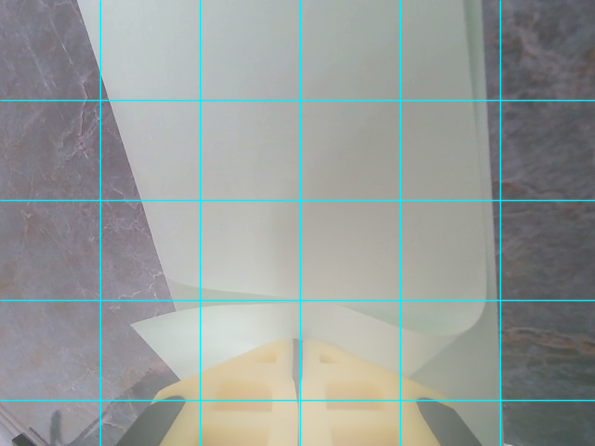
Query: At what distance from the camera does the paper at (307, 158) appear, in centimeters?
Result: approximately 7.4 centimeters
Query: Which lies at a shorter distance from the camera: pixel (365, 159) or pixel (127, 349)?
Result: pixel (365, 159)
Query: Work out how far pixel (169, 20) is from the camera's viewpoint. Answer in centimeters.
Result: approximately 8.3 centimeters
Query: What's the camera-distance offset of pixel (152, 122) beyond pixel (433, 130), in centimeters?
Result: approximately 4.0 centimeters
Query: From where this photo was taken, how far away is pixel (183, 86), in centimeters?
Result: approximately 8.7 centimeters
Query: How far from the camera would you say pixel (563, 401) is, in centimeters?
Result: approximately 6.1 centimeters
